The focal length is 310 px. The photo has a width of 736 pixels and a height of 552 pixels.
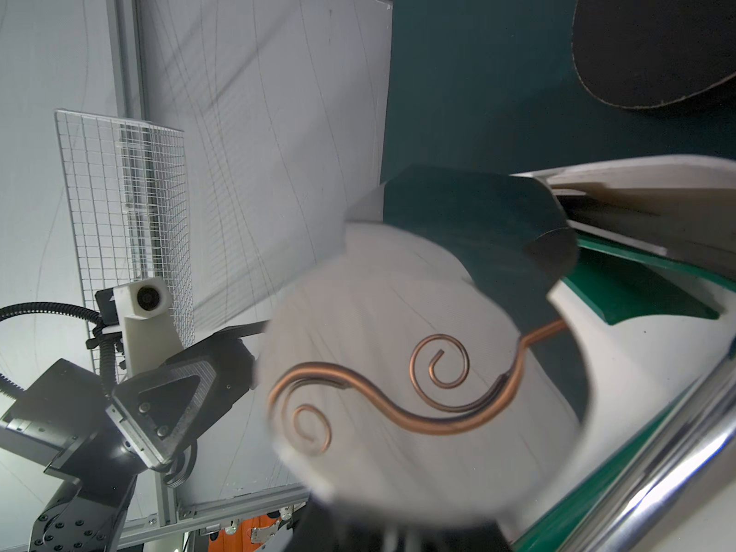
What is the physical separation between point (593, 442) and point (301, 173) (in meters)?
0.534

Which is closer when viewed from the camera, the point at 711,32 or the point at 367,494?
the point at 367,494

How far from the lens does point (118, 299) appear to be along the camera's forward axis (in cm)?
27.5

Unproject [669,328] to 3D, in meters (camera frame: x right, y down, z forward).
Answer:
(0.150, 0.024, 0.143)

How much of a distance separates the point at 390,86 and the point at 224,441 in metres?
0.745

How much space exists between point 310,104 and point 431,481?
580mm

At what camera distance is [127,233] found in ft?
1.677

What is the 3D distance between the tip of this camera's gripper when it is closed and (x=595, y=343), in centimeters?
15.4

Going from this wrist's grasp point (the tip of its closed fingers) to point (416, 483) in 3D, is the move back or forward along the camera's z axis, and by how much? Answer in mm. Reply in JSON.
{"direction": "back", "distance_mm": 26}

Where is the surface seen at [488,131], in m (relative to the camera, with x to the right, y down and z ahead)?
(0.115, -0.129, 0.284)

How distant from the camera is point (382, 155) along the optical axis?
0.564m

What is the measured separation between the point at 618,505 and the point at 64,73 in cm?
71.0

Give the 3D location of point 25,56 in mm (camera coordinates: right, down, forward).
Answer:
(-454, -272, 444)

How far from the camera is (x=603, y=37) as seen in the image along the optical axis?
162 mm

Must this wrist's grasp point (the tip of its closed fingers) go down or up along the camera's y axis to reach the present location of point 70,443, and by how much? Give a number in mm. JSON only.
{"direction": "down", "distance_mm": 83}

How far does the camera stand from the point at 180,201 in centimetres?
53.0

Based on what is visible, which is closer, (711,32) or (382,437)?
(382,437)

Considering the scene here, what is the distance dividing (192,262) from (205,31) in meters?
0.338

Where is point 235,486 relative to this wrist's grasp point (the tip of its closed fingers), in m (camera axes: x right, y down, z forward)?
(-0.308, 0.401, 0.648)

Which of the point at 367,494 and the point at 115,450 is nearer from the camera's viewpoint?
the point at 367,494

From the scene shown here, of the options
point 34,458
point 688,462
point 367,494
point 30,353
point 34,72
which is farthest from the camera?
point 30,353

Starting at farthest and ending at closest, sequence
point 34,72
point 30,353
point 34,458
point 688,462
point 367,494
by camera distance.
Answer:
1. point 30,353
2. point 34,72
3. point 34,458
4. point 688,462
5. point 367,494

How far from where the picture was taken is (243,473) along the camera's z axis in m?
0.738

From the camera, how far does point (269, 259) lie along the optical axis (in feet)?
1.956

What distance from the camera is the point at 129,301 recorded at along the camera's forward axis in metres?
0.272

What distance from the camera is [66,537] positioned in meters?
0.298

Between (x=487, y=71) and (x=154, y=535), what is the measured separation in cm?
96.8
